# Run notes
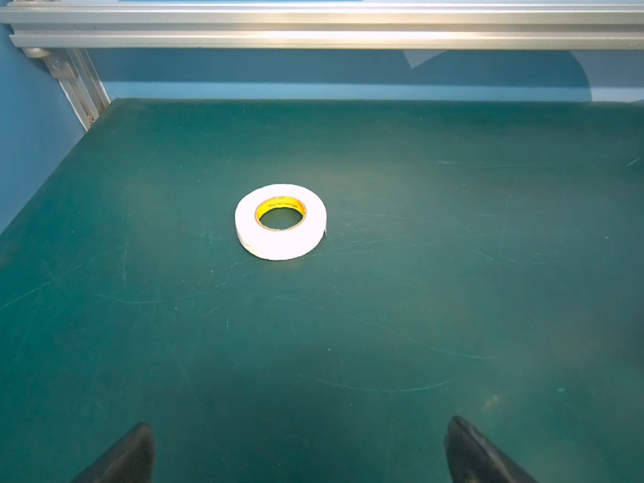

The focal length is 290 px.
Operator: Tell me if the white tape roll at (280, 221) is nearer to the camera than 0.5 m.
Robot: yes
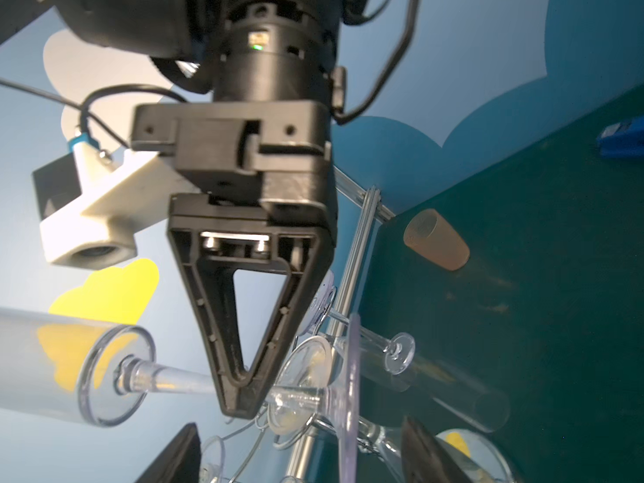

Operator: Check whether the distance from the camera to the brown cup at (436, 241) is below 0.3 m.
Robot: no
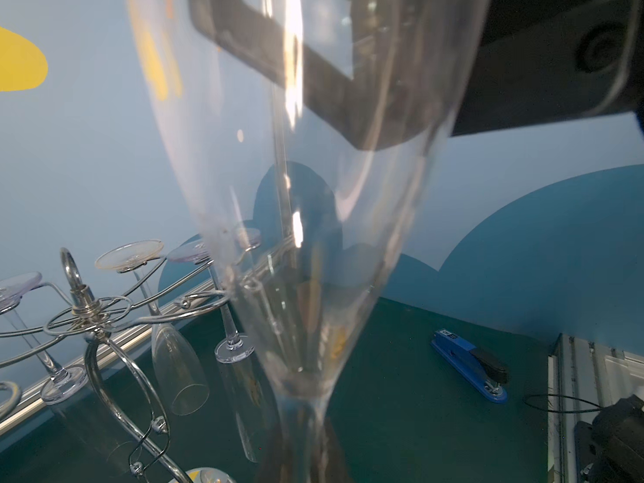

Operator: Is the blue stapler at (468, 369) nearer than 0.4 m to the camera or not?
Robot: no
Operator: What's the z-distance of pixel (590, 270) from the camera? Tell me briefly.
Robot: 0.585 m, roughly.
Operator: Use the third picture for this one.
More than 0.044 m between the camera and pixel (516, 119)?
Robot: yes
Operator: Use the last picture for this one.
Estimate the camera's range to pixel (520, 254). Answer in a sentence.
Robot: I'd say 0.636 m.
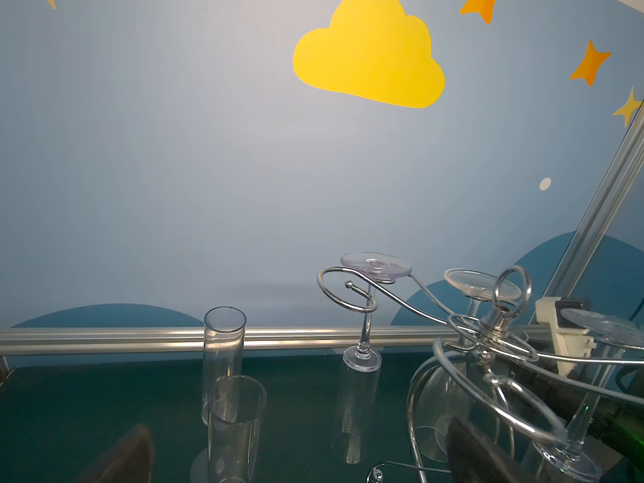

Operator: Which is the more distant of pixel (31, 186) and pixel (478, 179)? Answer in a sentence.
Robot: Pixel (478, 179) sits farther back.
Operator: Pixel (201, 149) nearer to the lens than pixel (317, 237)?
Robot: yes
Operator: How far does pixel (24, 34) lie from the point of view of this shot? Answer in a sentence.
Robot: It's 0.343 m away.
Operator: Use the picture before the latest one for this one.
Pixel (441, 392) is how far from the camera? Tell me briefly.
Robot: 0.513 m, roughly.
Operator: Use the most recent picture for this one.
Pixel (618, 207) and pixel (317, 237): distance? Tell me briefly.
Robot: Close to 0.658 m.
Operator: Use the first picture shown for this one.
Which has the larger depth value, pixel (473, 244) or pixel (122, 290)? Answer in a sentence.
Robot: Pixel (473, 244) is further away.
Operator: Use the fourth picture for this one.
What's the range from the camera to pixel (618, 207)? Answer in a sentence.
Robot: Its depth is about 0.695 m.
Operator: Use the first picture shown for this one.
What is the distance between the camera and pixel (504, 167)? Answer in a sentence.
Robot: I'd estimate 0.309 m.
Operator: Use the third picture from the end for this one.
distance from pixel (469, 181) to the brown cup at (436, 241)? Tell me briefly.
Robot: About 0.248 m.
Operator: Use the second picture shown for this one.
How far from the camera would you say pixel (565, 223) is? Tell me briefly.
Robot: Looks like 0.497 m.
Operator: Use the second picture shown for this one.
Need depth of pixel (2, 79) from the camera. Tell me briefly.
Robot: Roughly 0.520 m from the viewpoint.
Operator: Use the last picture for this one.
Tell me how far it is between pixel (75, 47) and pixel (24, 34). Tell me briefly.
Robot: Approximately 0.053 m.
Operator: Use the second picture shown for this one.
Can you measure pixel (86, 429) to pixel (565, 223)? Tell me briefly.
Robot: Just about 0.836 m.
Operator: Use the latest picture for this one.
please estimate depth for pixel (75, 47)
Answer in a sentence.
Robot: The depth is 0.361 m.
